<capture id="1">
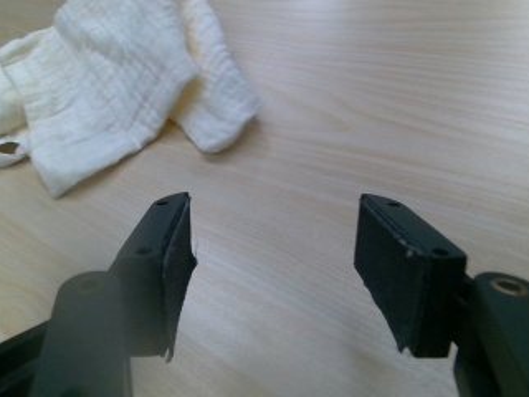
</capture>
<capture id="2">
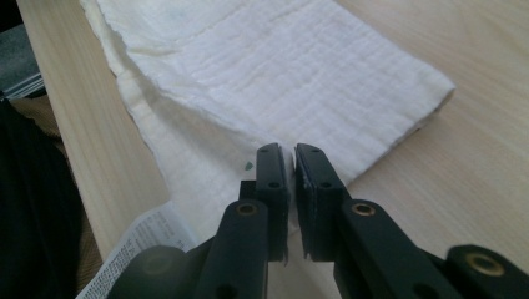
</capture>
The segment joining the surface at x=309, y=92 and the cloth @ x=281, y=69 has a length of 1.1 inches.
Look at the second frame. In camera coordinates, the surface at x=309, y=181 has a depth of 3.1 inches.
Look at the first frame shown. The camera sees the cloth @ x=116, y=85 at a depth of 8.7 inches.
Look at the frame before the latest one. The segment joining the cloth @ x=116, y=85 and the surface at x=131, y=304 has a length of 7.6 inches.
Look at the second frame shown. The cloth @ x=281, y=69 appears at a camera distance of 6.3 inches.
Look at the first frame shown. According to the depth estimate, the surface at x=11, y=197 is 7.9 inches from the camera.
